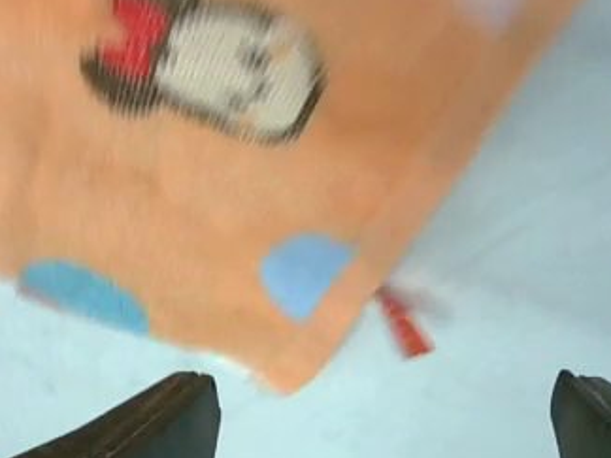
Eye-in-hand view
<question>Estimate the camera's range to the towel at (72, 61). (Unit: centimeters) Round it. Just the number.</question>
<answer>20</answer>
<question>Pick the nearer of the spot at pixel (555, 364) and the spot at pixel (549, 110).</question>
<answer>spot at pixel (549, 110)</answer>
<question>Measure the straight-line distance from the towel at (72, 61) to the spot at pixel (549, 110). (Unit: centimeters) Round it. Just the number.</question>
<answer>12</answer>
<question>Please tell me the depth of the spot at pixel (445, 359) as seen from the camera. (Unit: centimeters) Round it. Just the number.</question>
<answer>25</answer>
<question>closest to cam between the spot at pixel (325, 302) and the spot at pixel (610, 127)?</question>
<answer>spot at pixel (610, 127)</answer>
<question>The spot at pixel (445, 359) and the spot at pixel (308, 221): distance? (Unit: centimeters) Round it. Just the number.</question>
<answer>7</answer>
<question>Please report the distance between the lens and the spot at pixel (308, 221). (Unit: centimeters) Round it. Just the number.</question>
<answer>22</answer>
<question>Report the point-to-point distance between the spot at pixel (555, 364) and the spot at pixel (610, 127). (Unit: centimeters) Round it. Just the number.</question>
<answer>10</answer>
